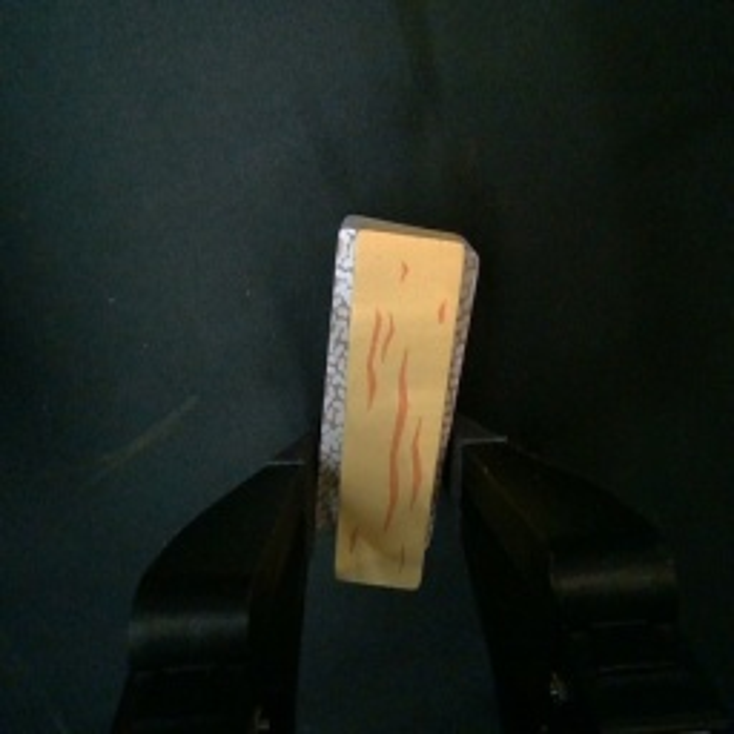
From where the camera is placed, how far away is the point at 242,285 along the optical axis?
0.14m

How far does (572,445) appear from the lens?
0.14 meters

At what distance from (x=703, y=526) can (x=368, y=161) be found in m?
0.14

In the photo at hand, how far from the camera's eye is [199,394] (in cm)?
15.0

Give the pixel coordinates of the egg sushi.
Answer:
(399, 408)

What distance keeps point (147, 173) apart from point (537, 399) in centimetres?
12.9

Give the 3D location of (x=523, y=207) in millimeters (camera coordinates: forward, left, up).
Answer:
(125, -43, 34)

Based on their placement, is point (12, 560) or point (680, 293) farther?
point (12, 560)

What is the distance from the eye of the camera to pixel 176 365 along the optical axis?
0.15 m

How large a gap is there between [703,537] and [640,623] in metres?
0.10

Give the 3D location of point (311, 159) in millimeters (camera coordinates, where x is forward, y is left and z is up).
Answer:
(126, 16, 45)

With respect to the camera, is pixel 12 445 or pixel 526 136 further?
pixel 12 445

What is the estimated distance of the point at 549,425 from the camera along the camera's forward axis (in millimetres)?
143

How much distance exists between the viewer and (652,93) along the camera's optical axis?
0.375 ft

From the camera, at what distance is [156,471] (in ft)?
0.52

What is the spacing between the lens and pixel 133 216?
0.445 feet

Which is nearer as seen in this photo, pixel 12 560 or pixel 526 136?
pixel 526 136
